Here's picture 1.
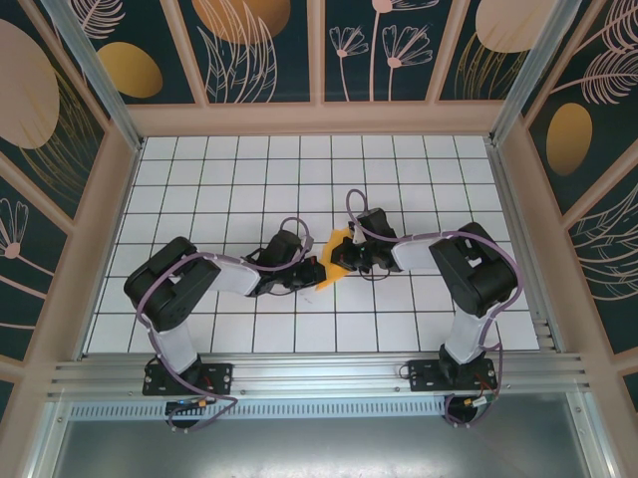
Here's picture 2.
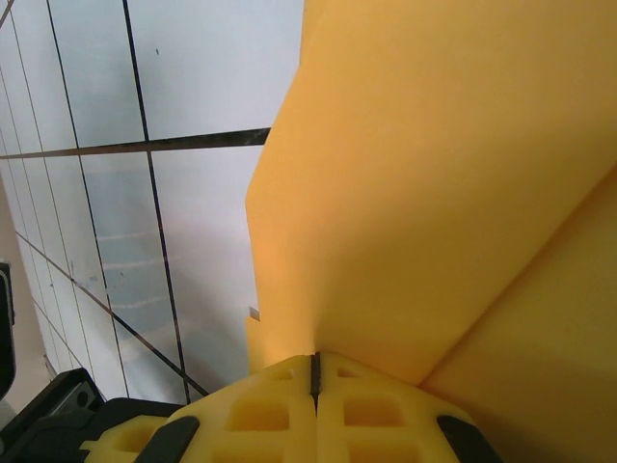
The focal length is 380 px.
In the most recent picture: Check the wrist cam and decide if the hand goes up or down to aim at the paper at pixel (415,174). up
